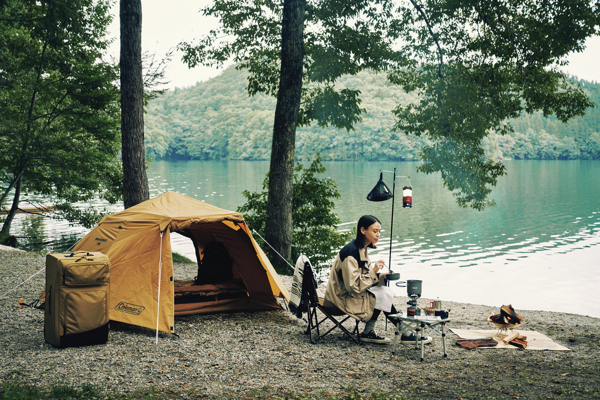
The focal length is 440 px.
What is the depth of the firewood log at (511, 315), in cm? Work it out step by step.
Endpoints: (501, 307), (523, 319)
Actual size ≈ 30.3 cm
Apparent size = √((523 - 501)² + (319 - 307)²) = 25 px
Depth = focal length · actual size / apparent size = 440 · 30.3 / 25 = 533.3 cm
